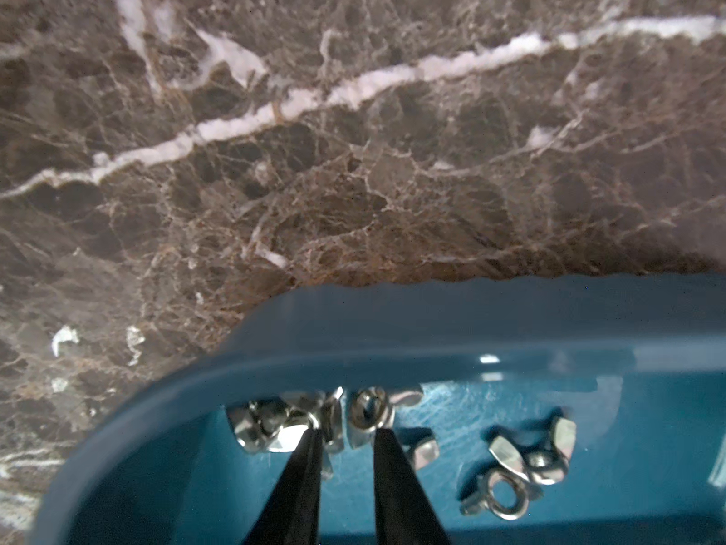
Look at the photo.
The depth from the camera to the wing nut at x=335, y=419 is 10.9 centimetres.
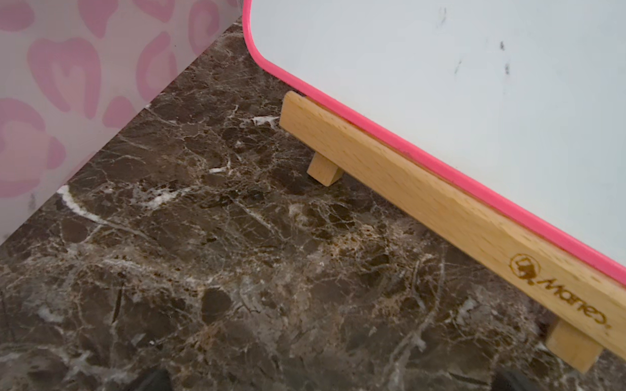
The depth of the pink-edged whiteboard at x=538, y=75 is 11.0 centimetres.
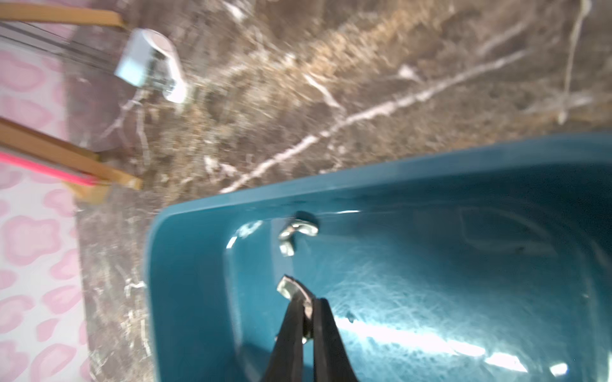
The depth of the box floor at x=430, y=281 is 11.5 centimetres.
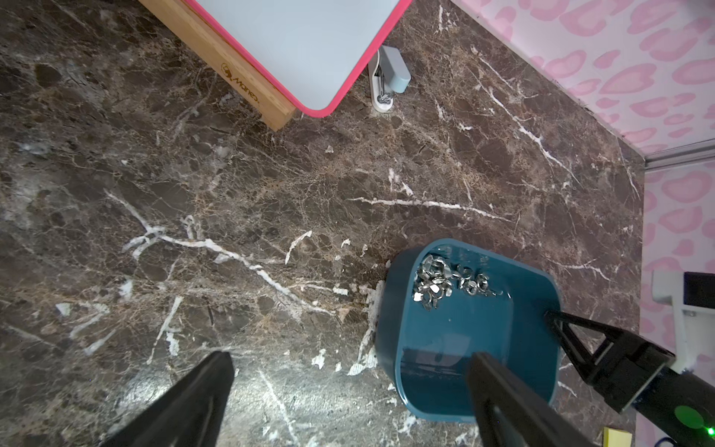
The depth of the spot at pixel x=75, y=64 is 20.7 centimetres.
